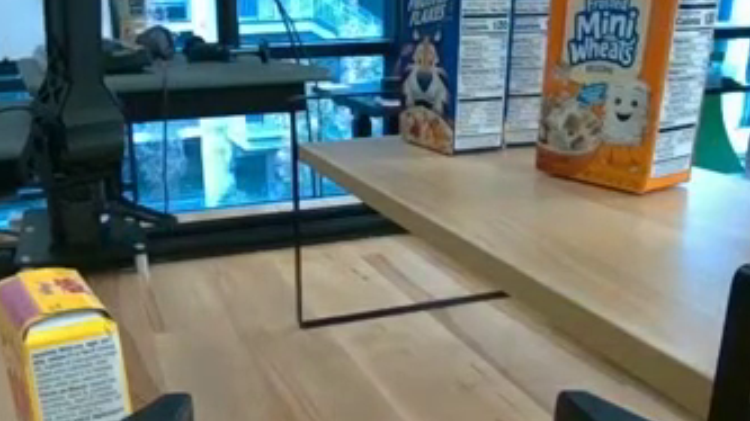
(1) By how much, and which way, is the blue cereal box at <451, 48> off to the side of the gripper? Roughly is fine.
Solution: right by 7 cm
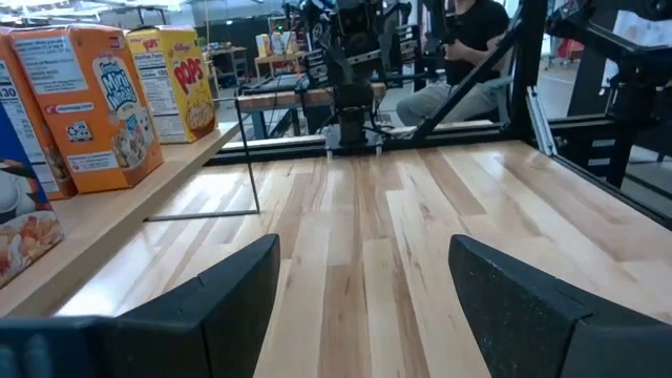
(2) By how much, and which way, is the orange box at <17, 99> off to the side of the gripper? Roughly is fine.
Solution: left by 23 cm
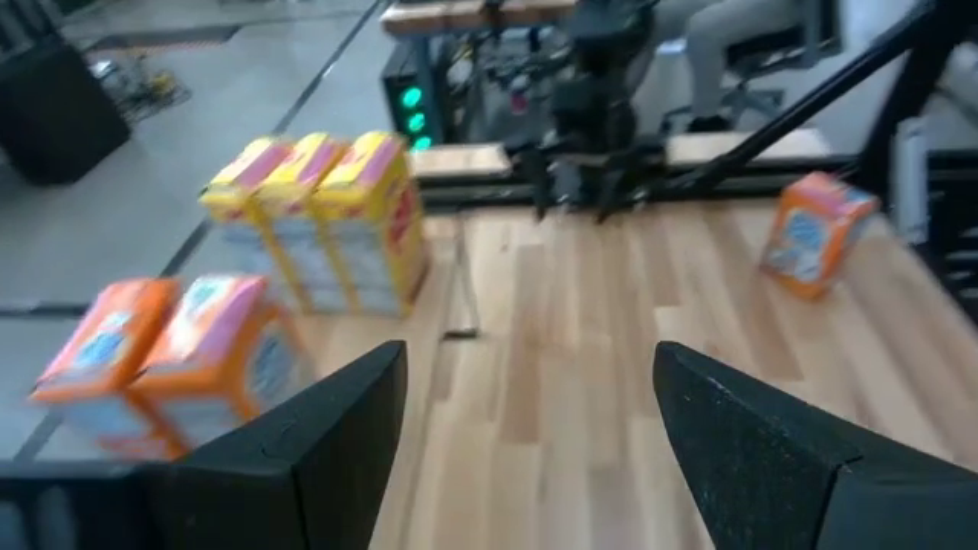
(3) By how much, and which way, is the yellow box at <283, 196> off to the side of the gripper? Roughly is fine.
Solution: left by 15 cm
